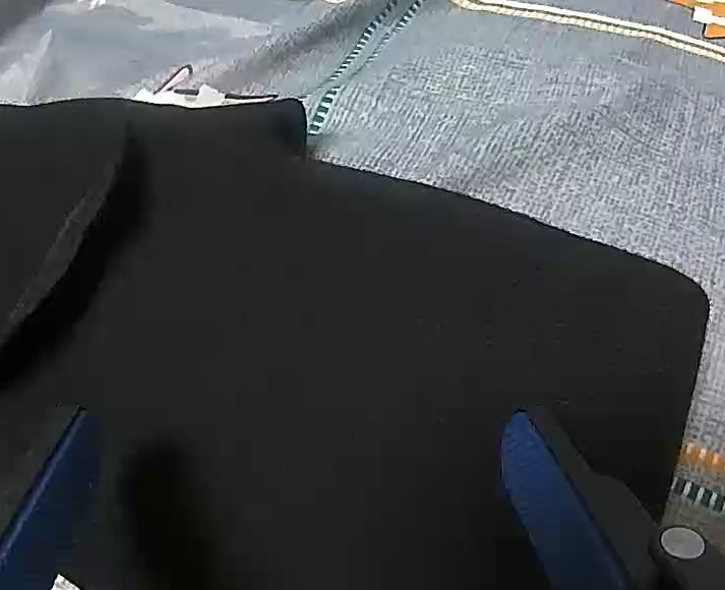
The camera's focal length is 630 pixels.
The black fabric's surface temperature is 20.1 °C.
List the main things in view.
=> Black fabric, grey striped cloth, blue-padded gripper fingers, clear shiny material
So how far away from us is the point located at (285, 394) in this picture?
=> 13.8 centimeters.
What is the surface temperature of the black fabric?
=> The black fabric's surface temperature is 20.1 °C.
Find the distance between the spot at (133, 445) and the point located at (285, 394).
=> 3.6 centimeters.
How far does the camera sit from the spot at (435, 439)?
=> 13.0 centimeters.
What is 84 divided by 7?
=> 12
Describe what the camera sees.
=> A large piece of black fabric, with a fold on its left side, is spread over a greyish woven cloth that has coloured stripes. Two blue-padded gripper fingers reach in from the bottom corners. Some shiny clear material and a few small white and dark bits are near the top left.
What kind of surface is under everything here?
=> It is a grey woven cloth with coloured stripes.
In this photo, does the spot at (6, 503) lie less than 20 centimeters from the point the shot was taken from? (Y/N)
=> Y.
